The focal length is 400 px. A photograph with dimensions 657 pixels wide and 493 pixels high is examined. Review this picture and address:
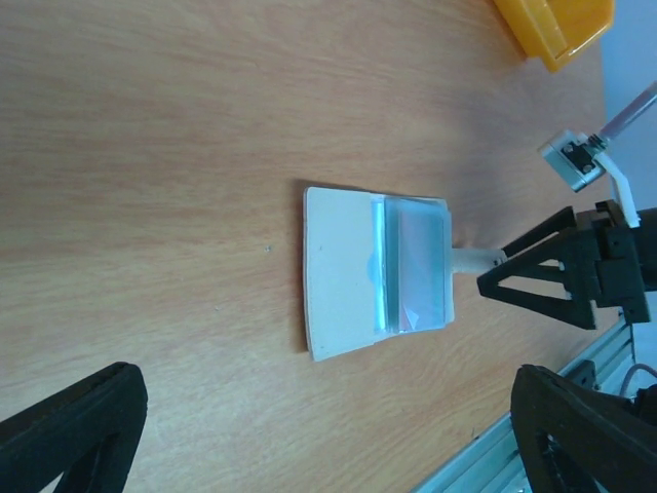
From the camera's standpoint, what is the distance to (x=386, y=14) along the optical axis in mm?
305

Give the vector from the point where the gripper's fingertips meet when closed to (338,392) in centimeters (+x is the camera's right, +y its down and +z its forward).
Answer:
(0.8, 6.5, 16.9)

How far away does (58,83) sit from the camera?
0.169 meters

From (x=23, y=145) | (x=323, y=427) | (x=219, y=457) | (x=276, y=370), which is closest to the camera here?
(x=23, y=145)

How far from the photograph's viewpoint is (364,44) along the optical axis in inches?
11.39

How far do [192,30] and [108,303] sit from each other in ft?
0.471

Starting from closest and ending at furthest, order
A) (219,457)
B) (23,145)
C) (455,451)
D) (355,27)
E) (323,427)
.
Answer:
1. (23,145)
2. (219,457)
3. (323,427)
4. (355,27)
5. (455,451)

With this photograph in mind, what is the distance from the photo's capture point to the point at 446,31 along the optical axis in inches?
13.98

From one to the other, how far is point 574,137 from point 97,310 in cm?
29.8

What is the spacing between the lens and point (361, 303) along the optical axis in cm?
26.8

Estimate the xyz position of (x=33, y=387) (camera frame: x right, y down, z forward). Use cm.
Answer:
(-11.9, 5.9, 16.2)

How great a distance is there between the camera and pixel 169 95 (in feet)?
0.655

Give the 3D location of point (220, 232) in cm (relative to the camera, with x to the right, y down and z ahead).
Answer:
(-5.6, -0.6, 21.5)

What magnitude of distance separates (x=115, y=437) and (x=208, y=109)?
0.172m

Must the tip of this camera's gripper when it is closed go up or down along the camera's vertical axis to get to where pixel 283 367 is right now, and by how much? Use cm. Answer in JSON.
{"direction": "down", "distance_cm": 3.9}

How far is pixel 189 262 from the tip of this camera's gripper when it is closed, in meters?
0.131

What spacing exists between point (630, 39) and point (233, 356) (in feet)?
2.507

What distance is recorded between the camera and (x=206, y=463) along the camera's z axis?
0.677 feet

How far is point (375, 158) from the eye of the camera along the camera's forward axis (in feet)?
0.959

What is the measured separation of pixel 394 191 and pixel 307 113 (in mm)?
93

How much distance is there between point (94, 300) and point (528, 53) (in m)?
0.482

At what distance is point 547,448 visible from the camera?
8.1cm

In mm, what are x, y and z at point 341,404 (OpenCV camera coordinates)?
(11, 107, 266)

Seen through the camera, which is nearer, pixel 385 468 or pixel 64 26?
pixel 64 26

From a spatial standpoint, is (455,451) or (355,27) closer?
(355,27)

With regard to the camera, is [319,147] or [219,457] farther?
[319,147]

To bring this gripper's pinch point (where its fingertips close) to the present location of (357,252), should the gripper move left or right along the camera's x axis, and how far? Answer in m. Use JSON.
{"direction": "right", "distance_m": 0.021}
